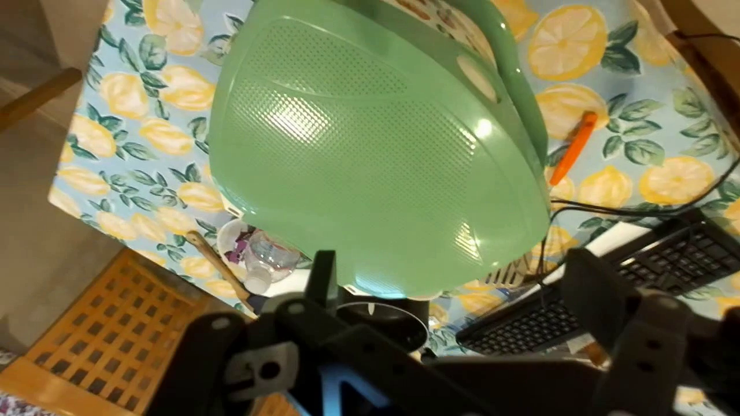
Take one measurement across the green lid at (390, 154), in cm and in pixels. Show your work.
Actual span ≈ 25.8 cm
Edges: (217, 84), (548, 218)
Span in the image = √((548 - 217)² + (218 - 84)²) = 357 px
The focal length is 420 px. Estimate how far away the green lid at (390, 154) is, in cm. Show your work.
Depth = focal length × actual span / span in the image = 420 × 25.8 / 357 = 30.4 cm
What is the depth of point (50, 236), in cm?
157.1
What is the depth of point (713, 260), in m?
0.556
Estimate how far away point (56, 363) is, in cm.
127.8
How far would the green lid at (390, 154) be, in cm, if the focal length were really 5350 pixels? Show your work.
Depth = focal length × actual span / span in the image = 5350 × 25.8 / 357 = 386.6 cm
